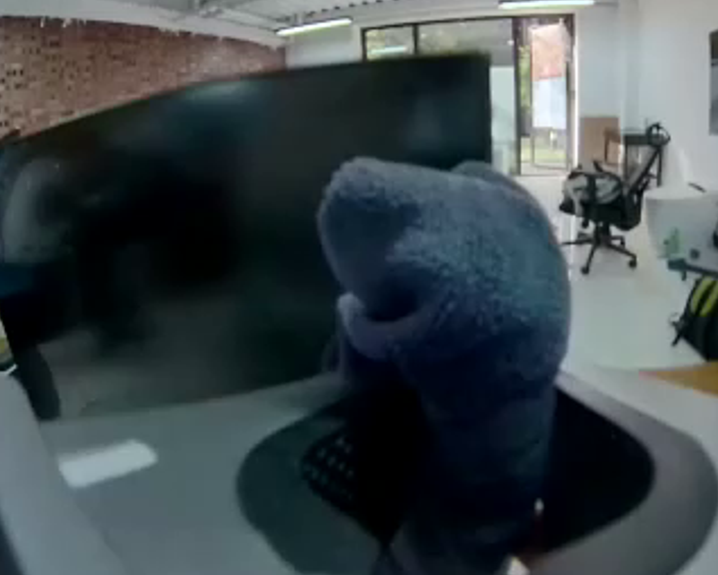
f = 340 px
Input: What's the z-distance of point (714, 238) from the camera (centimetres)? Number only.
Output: 176
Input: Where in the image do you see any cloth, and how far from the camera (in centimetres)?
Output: (447, 286), 10 centimeters
